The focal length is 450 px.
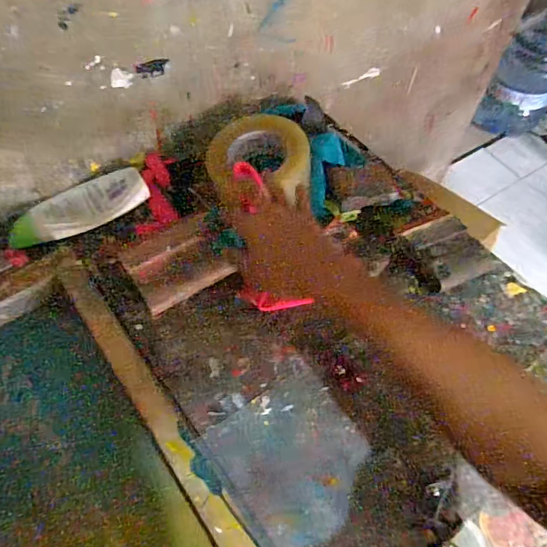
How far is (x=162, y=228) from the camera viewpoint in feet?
1.800

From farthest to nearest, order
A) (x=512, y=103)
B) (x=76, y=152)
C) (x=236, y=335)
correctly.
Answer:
(x=512, y=103)
(x=76, y=152)
(x=236, y=335)

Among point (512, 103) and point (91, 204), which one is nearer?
point (91, 204)

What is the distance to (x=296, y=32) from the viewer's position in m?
0.622

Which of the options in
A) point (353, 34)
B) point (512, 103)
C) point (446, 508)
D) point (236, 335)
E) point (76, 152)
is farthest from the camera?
point (512, 103)

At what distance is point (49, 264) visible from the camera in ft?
1.682

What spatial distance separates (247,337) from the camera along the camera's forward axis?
20.08 inches

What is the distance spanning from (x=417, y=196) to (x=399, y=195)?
2.9 centimetres

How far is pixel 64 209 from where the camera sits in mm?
567

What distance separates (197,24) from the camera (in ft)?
1.735

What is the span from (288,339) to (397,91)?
57.2 cm

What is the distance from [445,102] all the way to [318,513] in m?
0.860

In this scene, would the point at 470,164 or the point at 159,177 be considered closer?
the point at 159,177

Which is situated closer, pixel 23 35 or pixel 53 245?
pixel 23 35

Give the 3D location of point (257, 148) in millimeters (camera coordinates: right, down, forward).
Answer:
(-20, -156, 580)

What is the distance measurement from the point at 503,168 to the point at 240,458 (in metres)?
1.489

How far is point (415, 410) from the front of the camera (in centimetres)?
46.1

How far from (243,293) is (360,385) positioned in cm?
16.9

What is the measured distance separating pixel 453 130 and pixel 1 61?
927 mm

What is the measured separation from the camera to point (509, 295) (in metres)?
0.557

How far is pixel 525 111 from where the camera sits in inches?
61.09

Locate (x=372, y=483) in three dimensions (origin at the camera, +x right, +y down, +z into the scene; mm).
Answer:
(96, 206, 432)

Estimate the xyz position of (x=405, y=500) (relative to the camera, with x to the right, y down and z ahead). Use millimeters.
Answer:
(126, 220, 424)
